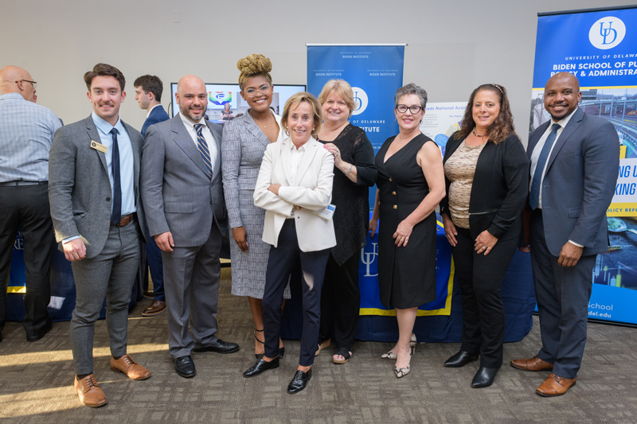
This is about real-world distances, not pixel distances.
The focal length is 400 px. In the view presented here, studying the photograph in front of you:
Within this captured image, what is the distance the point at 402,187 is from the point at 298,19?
142 inches

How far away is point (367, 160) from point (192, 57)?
3752 mm

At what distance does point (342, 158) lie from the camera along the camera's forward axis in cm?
237

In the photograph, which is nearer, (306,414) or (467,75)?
(306,414)

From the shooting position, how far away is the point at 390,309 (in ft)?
9.23

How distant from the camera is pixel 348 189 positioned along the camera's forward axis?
2.42 meters

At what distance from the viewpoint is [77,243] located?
78.4 inches

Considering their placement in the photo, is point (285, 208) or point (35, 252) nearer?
point (285, 208)

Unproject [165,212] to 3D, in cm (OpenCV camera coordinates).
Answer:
(-89, 0, 232)

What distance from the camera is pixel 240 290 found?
251cm

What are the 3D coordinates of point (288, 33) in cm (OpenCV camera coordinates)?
(-38, -226, 508)

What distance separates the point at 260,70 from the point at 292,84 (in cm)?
277

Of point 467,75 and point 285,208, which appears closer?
point 285,208

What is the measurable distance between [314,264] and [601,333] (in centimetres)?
248

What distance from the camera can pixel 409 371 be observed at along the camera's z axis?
8.18 ft

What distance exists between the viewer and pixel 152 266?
361 cm

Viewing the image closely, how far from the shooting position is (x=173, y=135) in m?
2.30

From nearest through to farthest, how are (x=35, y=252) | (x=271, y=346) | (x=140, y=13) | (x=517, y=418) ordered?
(x=517, y=418)
(x=271, y=346)
(x=35, y=252)
(x=140, y=13)

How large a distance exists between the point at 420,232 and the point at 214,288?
4.54 feet

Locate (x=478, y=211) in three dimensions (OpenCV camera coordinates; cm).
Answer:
(90, 0, 225)

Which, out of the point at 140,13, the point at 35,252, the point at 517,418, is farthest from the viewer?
the point at 140,13

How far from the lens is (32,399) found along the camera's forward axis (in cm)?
220

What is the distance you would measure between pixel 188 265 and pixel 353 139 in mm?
1256
